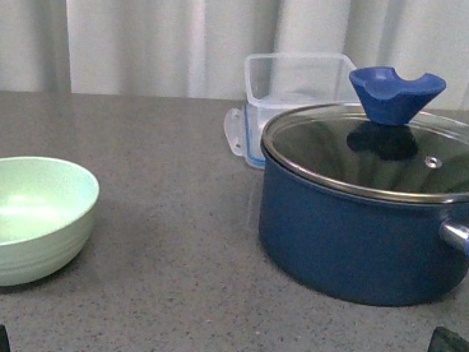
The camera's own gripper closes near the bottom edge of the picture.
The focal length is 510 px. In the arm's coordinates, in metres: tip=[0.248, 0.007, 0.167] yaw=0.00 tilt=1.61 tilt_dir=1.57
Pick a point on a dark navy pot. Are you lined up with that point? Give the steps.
Dark navy pot: at (382, 202)
Where the gripper would land, going straight down: below the image
Error right in the image ≈ 0.119 m
Error up in the image ≈ 0.194 m
Image right, in the arm's axes = (cos(yaw), sin(yaw)) = (cos(0.00), sin(0.00)) = (1.000, 0.000)
Image up, in the arm's axes = (-sin(yaw), cos(yaw)) = (0.000, 1.000)
Move = error right × image right + error up × image up = 0.119 × (1.000, 0.000) + 0.194 × (0.000, 1.000) = (0.119, 0.194) m
Target = tip + move = (0.248, 0.007) + (0.119, 0.194) = (0.367, 0.201) m
Distance to move = √(0.119² + 0.194²) = 0.228 m
Lined up (within 0.02 m)? 0.228 ≥ 0.02, so no
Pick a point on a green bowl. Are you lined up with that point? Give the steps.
Green bowl: at (4, 218)
Where the gripper would land, going straight down: below the image
Error right in the image ≈ -0.147 m
Error up in the image ≈ 0.300 m
Image right, in the arm's axes = (cos(yaw), sin(yaw)) = (cos(0.00), sin(0.00)) = (1.000, 0.000)
Image up, in the arm's axes = (-sin(yaw), cos(yaw)) = (0.000, 1.000)
Move = error right × image right + error up × image up = -0.147 × (1.000, 0.000) + 0.300 × (0.000, 1.000) = (-0.147, 0.300) m
Target = tip + move = (0.248, 0.007) + (-0.147, 0.300) = (0.101, 0.307) m
Distance to move = √((-0.147)² + 0.300²) = 0.334 m
Lined up (within 0.02 m)? 0.334 ≥ 0.02, so no
